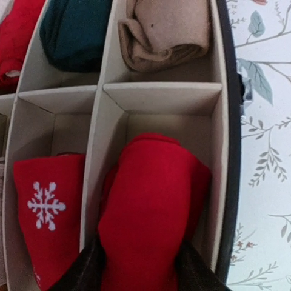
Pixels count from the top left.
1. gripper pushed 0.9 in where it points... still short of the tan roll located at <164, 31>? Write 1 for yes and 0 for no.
1
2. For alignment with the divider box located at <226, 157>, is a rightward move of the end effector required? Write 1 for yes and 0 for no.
1
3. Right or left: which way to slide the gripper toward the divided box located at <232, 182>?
right
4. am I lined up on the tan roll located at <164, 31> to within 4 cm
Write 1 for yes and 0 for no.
0
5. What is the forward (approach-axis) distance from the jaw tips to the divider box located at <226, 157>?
approx. 0.006 m
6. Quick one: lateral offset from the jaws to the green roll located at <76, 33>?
left 0.039 m
